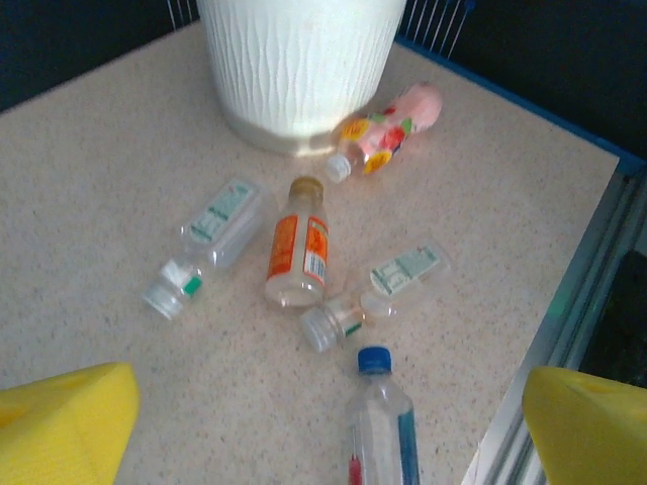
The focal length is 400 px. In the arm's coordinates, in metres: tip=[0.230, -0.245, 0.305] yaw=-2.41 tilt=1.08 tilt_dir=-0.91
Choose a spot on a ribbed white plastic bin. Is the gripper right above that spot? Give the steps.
Ribbed white plastic bin: at (298, 62)
Spot straight below the gripper: (288, 475)
Gap right in the picture: about -0.016 m, after correcting for the viewing angle (in raw pixels, the point is right of the landing spot)
Gap up in the picture: about 0.368 m
Picture right, in the arm's axes = (cos(yaw), sin(yaw)) = (cos(-2.41), sin(-2.41)) = (-0.744, -0.668)
Picture up, in the arm's axes = (-sin(yaw), cos(yaw)) = (0.668, -0.744)
Move = gap right * picture right + gap up * picture up = -0.016 * (-0.744, -0.668) + 0.368 * (0.668, -0.744) = (0.258, -0.263) m
New position = tip + move = (0.230, -0.245) + (0.258, -0.263) = (0.488, -0.508) m
Distance to move = sqrt(0.258^2 + (-0.263)^2) = 0.368 m
Lined up (within 0.02 m)? 0.368 >= 0.02, so no
